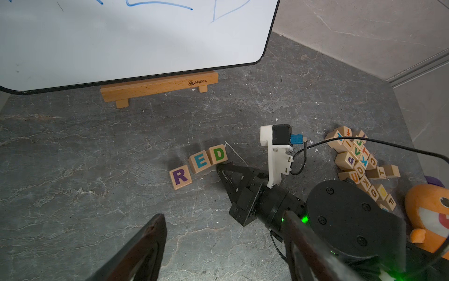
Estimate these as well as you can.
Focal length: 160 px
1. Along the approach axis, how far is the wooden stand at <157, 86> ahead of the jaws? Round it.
20 centimeters
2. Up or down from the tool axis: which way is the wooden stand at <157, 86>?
up
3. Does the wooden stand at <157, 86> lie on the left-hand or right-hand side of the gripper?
left
